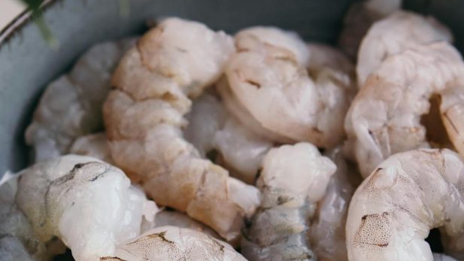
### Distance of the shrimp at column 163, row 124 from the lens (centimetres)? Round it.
Roughly 35 cm.

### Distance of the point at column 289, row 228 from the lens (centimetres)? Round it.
Roughly 33 cm.

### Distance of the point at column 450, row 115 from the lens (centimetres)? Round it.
Roughly 34 cm.

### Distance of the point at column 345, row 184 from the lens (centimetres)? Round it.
Roughly 35 cm.

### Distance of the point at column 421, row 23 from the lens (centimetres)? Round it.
Roughly 37 cm.

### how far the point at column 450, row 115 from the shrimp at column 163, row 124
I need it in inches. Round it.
Roughly 3 in.

